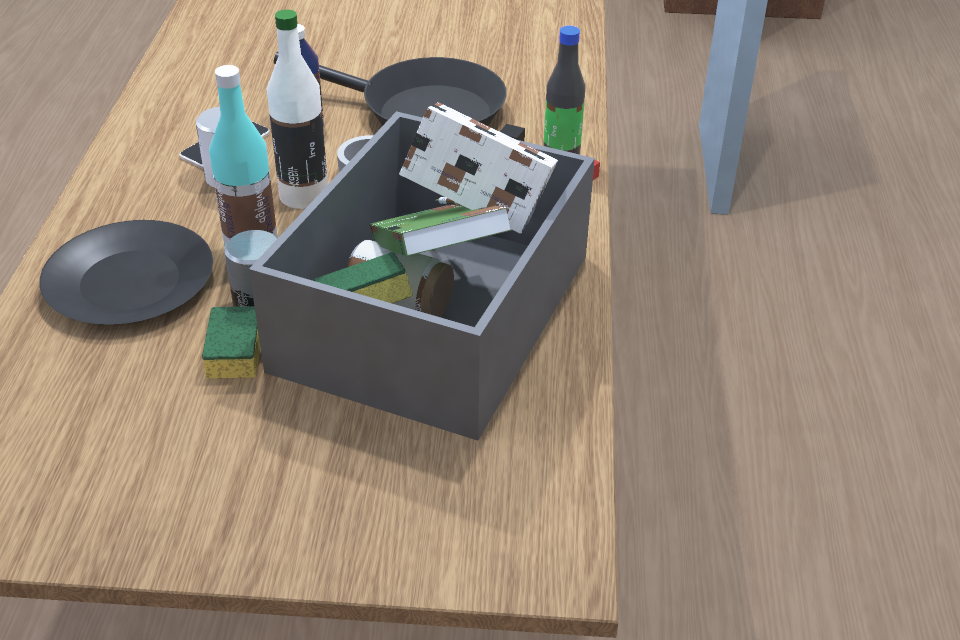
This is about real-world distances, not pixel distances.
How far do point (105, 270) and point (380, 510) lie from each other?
600 millimetres

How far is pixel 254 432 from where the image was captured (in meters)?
1.44

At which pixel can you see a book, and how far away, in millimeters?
(438,228), 1448 millimeters

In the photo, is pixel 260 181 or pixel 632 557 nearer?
pixel 260 181

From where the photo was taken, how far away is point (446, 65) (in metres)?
2.08

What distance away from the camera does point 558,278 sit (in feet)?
5.24

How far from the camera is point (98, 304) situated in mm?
1618

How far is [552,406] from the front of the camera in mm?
1484

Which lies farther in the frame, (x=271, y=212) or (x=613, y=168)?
(x=613, y=168)

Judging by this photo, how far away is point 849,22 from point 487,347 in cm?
311.2

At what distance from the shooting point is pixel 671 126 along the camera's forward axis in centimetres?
349.4

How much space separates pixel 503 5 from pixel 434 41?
0.20m

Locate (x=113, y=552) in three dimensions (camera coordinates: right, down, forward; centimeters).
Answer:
(-40.4, 25.6, 130.3)

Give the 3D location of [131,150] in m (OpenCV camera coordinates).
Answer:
(-0.566, -0.275, 1.920)

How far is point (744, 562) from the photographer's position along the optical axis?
89.74 inches

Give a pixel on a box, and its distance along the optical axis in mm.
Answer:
(477, 165), 1507 mm

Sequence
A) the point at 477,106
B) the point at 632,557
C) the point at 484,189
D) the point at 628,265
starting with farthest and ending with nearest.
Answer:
the point at 628,265
the point at 632,557
the point at 477,106
the point at 484,189

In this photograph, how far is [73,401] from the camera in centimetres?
148.0

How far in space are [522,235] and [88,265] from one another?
0.62m
